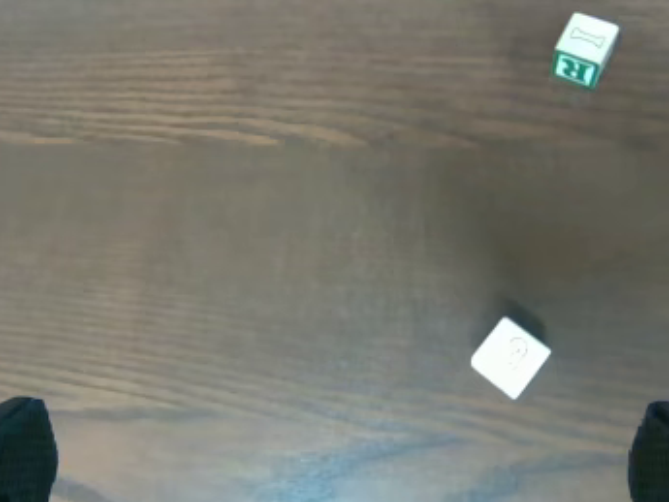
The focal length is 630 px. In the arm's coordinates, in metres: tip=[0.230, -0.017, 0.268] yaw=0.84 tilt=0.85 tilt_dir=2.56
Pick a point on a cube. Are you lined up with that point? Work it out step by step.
Cube: at (588, 41)
Going straight down, the gripper lands at: (419, 456)
Error right in the image ~ 0.116 m
Error up in the image ~ 0.238 m
Image right, in the arm's axes = (cos(yaw), sin(yaw)) = (cos(0.84), sin(0.84)) = (0.667, 0.745)
Image up, in the arm's axes = (-sin(yaw), cos(yaw)) = (-0.745, 0.667)
Move = error right * image right + error up * image up = 0.116 * (0.667, 0.745) + 0.238 * (-0.745, 0.667) = (-0.100, 0.245) m
New position = tip + move = (0.230, -0.017) + (-0.100, 0.245) = (0.130, 0.228) m
Length of the move = sqrt((-0.100)**2 + 0.245**2) = 0.265 m
Lined up (within 0.02 m)? 0.265 >= 0.02, so no
